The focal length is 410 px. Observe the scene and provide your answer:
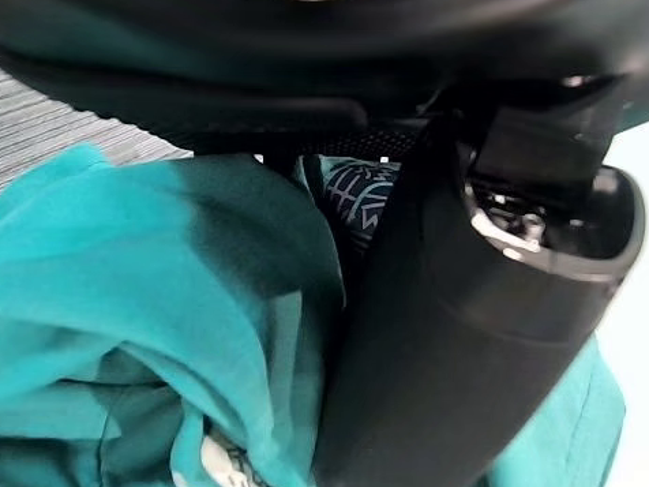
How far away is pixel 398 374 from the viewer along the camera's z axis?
67 millimetres

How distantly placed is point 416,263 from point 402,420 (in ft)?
0.09

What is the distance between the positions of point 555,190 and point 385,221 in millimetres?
26

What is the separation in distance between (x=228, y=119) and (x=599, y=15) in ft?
0.17

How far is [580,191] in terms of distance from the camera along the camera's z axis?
6.2 cm

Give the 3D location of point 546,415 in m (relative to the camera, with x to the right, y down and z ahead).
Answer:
(0.058, 0.045, 0.109)

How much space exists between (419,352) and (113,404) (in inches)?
2.58

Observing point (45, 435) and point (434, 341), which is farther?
point (45, 435)

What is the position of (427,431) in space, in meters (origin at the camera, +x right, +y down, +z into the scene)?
(0.017, 0.032, 0.070)

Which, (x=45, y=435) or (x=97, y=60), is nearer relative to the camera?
(x=97, y=60)

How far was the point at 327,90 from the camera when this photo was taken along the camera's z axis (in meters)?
0.06

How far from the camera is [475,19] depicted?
4.8 centimetres

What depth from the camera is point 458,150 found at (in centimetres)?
6.0

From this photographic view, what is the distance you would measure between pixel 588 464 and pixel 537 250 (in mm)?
104

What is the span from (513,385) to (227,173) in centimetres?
6.3

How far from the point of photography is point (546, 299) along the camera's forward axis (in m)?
0.05

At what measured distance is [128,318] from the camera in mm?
65

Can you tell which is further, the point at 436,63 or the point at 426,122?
the point at 426,122

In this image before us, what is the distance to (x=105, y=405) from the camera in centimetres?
8.7

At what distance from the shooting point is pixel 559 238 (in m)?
0.06

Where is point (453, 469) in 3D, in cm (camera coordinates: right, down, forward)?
(2.3, 4.0, 7.4)
